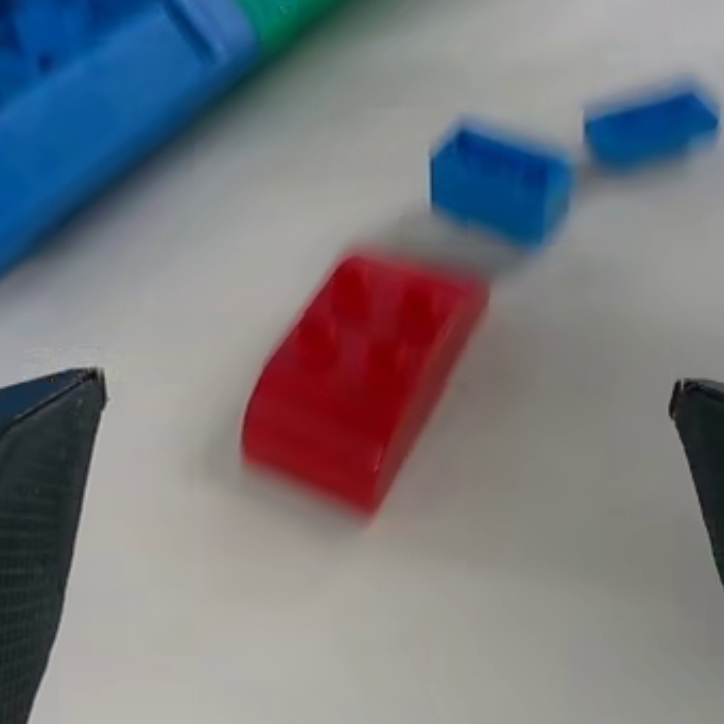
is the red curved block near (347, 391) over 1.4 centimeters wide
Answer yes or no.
Yes.
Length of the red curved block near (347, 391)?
About 5.5 centimeters.
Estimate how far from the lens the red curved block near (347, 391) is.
About 17.5 centimeters.
